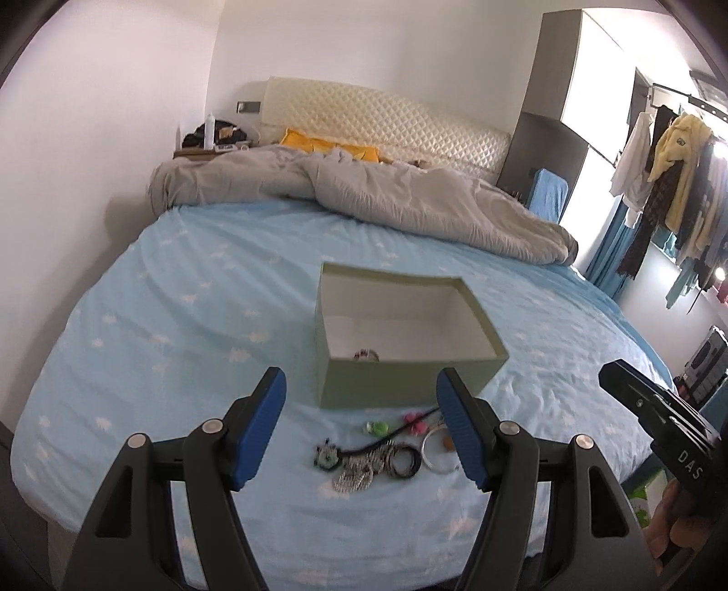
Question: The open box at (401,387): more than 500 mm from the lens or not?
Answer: No

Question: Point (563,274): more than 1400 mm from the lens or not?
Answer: No

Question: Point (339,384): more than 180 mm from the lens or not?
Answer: Yes

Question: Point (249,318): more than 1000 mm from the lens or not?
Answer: No

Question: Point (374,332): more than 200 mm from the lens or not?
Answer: Yes

